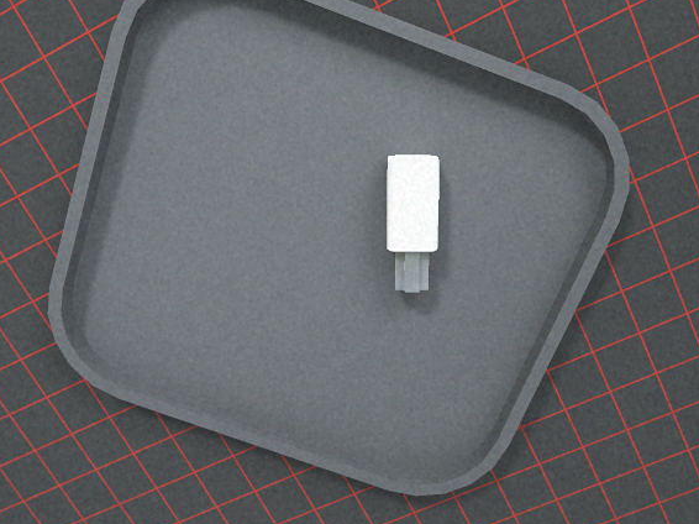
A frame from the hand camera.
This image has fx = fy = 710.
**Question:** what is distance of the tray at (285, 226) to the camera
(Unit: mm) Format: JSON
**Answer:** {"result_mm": 254}

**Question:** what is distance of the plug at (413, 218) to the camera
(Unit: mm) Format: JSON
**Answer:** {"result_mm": 235}

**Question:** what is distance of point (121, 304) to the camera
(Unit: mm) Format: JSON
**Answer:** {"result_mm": 268}

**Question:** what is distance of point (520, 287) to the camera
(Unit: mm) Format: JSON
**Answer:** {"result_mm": 256}

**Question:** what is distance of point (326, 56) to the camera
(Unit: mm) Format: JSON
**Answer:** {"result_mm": 235}

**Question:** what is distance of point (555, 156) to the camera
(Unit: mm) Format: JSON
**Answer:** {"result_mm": 240}

